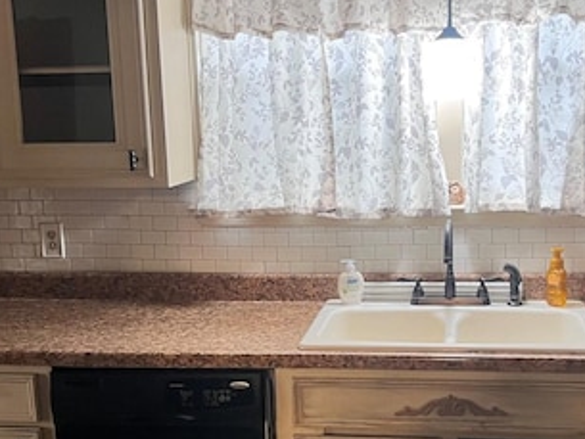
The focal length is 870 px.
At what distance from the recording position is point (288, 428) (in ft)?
7.35

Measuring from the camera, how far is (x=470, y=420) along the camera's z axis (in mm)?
2155

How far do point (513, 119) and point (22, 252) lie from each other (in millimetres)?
1634

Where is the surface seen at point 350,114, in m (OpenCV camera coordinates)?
(0.18, -0.32, 2.66)

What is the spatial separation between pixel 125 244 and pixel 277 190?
21.2 inches

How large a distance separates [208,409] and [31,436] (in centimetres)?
51

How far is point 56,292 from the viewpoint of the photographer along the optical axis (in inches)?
114

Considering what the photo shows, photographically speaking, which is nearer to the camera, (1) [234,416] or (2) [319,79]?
(1) [234,416]

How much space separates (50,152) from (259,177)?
62 centimetres

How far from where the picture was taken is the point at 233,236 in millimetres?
2803

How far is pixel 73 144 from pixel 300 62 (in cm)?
71

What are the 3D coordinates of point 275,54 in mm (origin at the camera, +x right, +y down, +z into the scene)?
(-49, -498, 2679)

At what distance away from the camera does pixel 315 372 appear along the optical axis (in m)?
2.21

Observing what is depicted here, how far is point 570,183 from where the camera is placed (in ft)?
8.36

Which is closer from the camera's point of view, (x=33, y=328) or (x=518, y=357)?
(x=518, y=357)

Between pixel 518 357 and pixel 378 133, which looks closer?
pixel 518 357

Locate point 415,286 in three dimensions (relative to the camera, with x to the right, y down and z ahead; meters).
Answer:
(0.37, 0.20, 2.64)

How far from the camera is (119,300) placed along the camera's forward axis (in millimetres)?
2859

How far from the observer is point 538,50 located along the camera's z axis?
2521mm

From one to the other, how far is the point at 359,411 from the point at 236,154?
94 centimetres

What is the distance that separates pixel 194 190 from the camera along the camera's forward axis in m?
2.82
